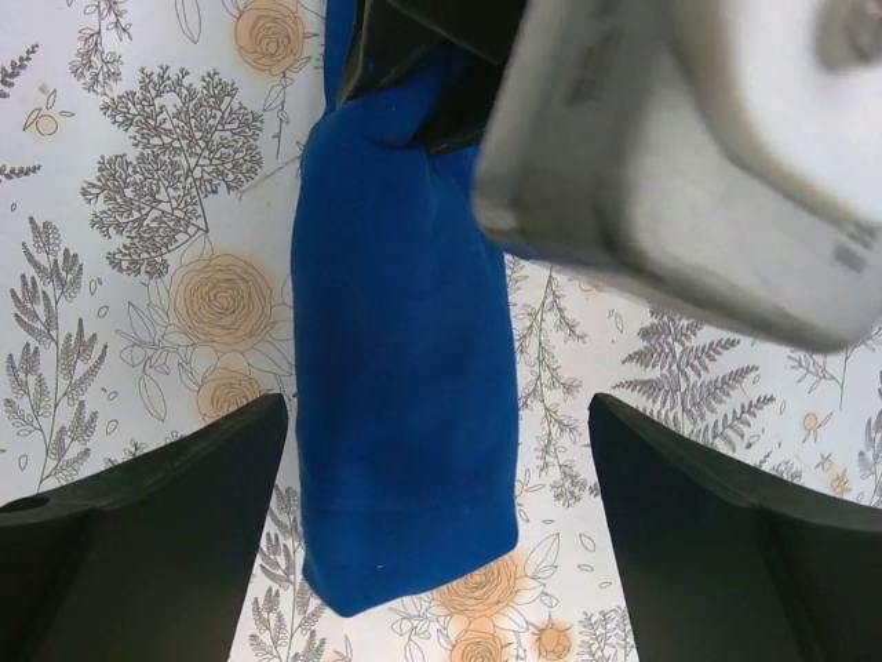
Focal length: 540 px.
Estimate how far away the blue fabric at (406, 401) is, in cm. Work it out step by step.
Physical size ≈ 16.8 cm
Edges: (398, 87), (411, 593)
Size in pixels = √((411 − 398)² + (593 − 87)²) = 506 px
Depth = focal length × physical size / size in pixels = 540 × 16.8 / 506 = 17.9 cm
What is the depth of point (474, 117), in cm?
16.0
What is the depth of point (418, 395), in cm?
18.3
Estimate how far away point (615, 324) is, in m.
0.251
